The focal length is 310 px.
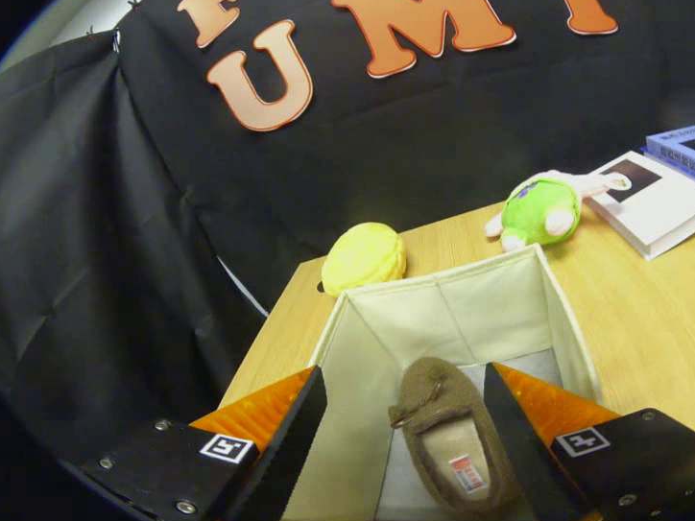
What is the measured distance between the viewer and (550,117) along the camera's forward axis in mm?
541

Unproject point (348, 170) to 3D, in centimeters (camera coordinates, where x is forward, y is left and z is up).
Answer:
(76.7, 0.2, 26.0)

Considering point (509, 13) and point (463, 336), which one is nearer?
point (463, 336)

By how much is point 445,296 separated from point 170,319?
0.925 metres

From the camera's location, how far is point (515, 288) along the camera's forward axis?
0.248m

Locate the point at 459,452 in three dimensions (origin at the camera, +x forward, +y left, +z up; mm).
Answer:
(245, -99, -225)

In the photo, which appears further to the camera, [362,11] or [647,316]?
[362,11]

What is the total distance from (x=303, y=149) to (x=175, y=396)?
97.3 cm

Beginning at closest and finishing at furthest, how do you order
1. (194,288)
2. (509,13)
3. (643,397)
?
(643,397)
(509,13)
(194,288)

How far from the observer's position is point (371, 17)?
19.87 inches

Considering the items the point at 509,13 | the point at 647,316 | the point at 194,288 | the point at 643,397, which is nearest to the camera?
the point at 643,397

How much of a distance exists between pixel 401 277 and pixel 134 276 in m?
0.808

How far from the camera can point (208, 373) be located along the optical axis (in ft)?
3.175

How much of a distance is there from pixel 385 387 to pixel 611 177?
46.5cm

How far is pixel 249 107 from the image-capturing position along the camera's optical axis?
0.723m

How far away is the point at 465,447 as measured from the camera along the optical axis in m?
0.246

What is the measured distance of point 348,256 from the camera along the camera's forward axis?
1.801 feet

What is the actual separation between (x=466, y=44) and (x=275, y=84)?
475 millimetres

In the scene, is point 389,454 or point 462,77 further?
point 462,77

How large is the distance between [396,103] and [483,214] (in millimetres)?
357

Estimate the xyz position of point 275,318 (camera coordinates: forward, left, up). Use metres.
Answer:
(0.695, 0.168, -0.150)

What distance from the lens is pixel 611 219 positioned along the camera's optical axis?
0.375 meters

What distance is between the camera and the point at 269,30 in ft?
1.878
